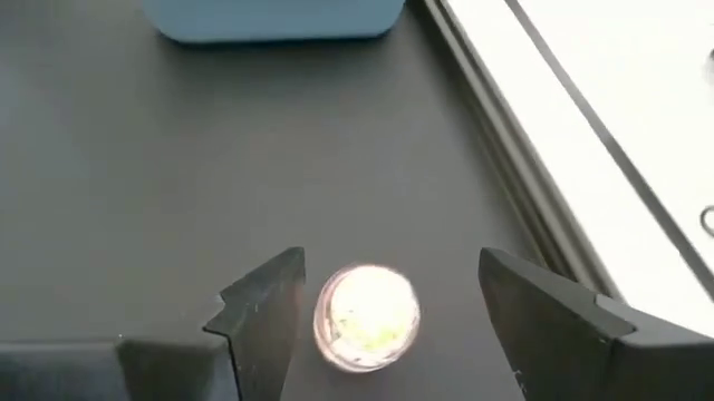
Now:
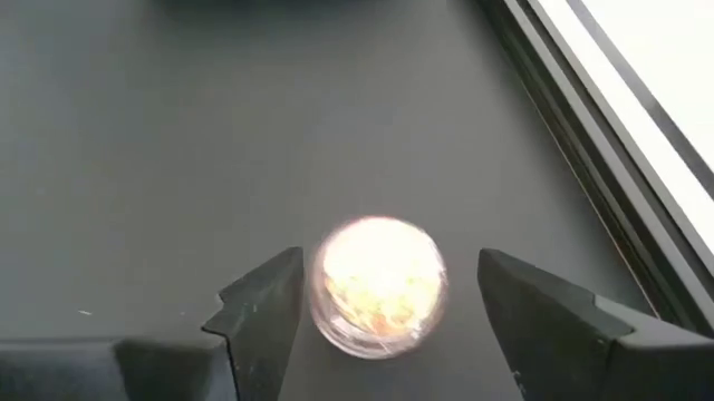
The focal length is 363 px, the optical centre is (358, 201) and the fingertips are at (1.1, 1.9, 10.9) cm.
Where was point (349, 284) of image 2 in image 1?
[346, 315]
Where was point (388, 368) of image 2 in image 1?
[375, 380]
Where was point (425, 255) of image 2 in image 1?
[404, 295]
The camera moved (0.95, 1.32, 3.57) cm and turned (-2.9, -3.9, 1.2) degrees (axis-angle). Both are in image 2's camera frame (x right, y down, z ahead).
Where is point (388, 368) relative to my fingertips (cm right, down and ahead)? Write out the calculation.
Same point in image 1: (375, 380)
Lens distortion: small, but the shift is too small to rely on once the turn is undone
Depth by eye ≈ 13.5 cm
Right of the camera = (x − centre x) × depth / focal length = (388 − 358) × 13.5 / 363 = 1.1 cm
Down from the camera = (y − centre y) × depth / focal length = (368 − 201) × 13.5 / 363 = 6.2 cm
From the fingertips = (right, down, depth) − fingertips = (1.1, 6.2, 13.5) − (1.1, 1.9, 10.9) = (0.0, 4.3, 2.6) cm
Is that point where the fingertips would close? no
